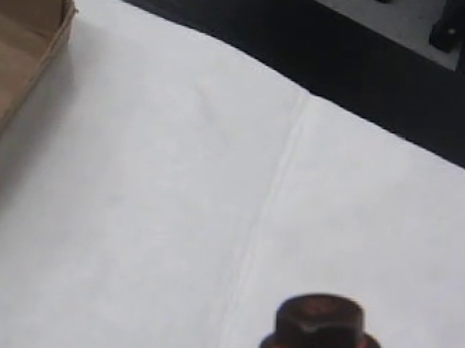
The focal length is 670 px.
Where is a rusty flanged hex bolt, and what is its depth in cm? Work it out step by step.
Position in the image: (319, 326)
Opposite edges: (275, 328), (362, 328)
Size in pixels = 362 - 275 = 87 px
Real size ≈ 1.5 cm
Distance from the camera = focal length · real size / size in pixels = 670 · 1.5 / 87 = 11.6 cm
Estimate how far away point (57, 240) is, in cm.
34.1
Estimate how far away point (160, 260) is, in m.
0.355
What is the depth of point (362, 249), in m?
0.399
